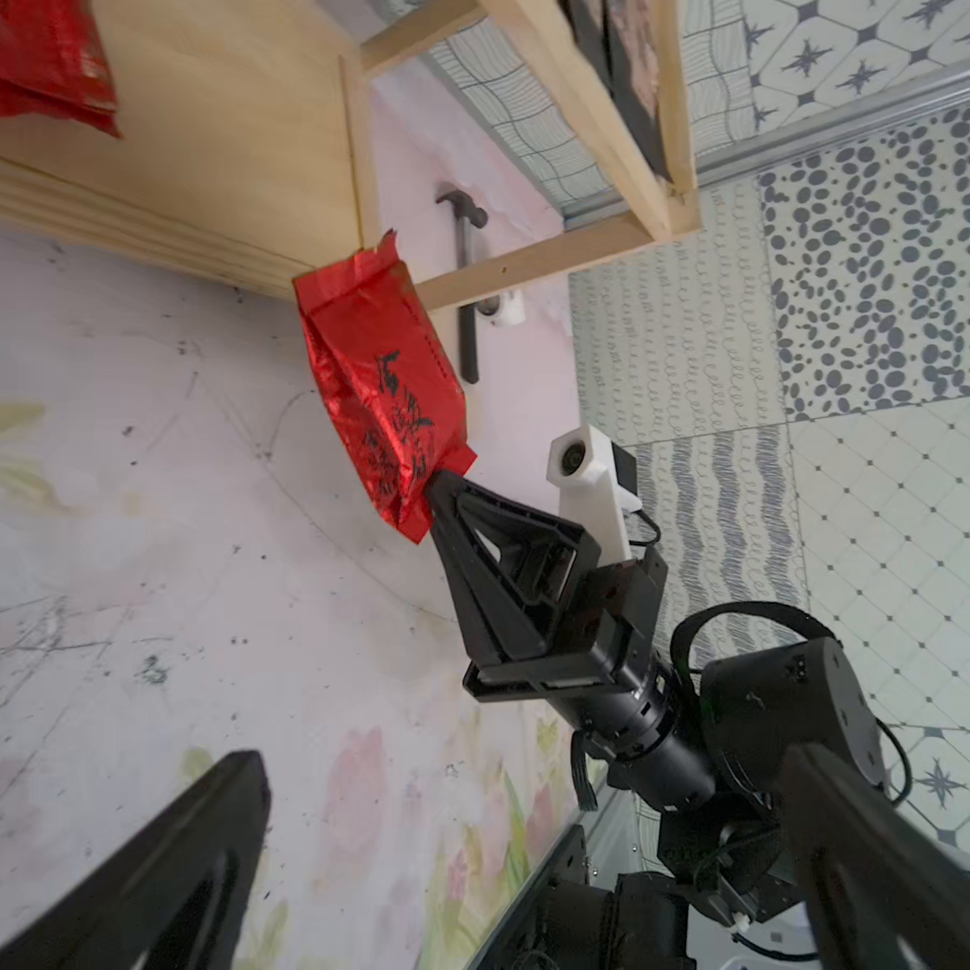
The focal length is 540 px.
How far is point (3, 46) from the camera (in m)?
0.177
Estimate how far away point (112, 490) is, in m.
0.233
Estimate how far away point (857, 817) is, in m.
0.076
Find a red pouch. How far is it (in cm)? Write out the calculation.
Pixel: (385, 378)
Edges: (332, 418), (450, 366)
Size in pixels = √((450 - 332)² + (418 - 366)²) = 129 px
True size ≈ 4.9 cm
Distance = focal length × true size / size in pixels = 540 × 4.9 / 129 = 20.5 cm
